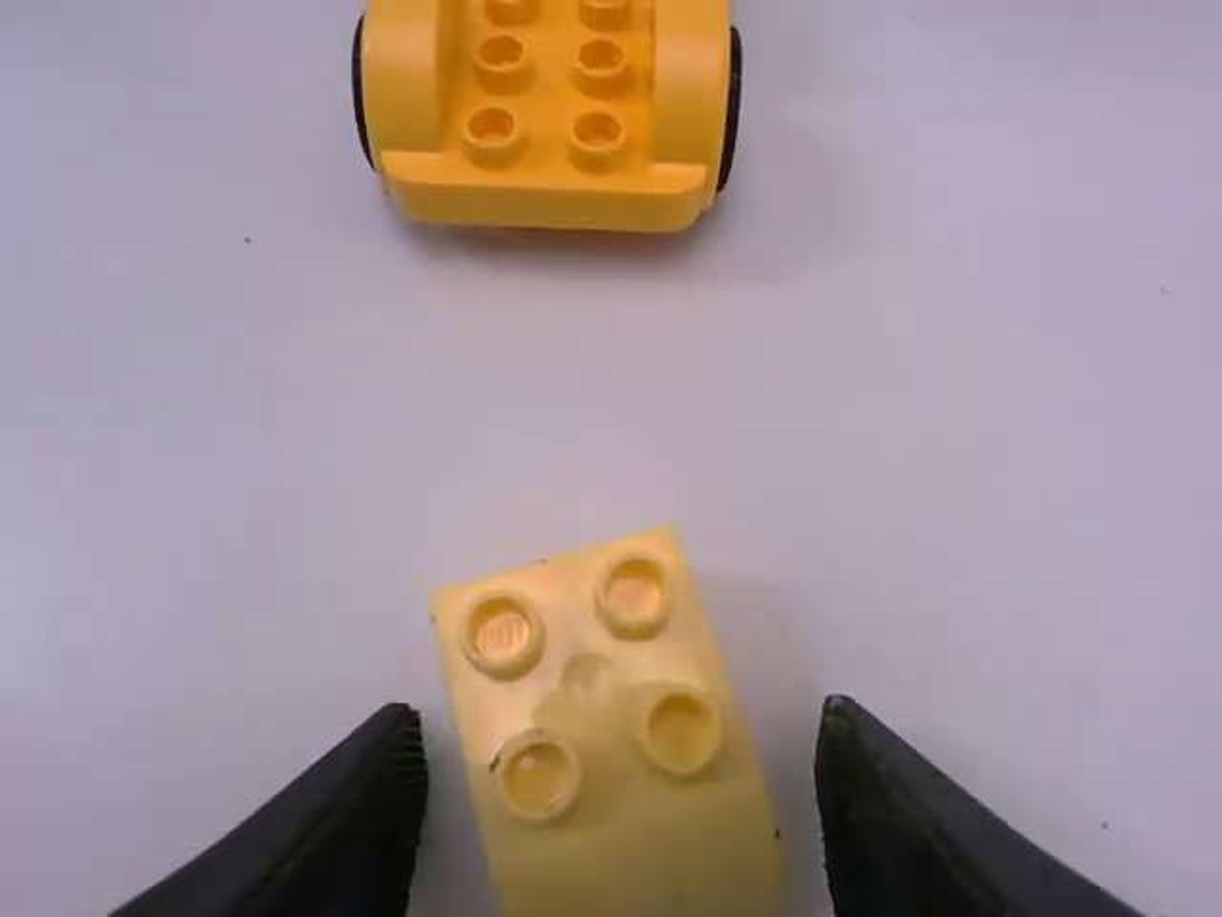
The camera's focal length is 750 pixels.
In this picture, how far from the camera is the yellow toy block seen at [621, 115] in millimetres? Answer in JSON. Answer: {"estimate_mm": 115}
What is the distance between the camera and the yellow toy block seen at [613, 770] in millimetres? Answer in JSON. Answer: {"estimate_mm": 81}
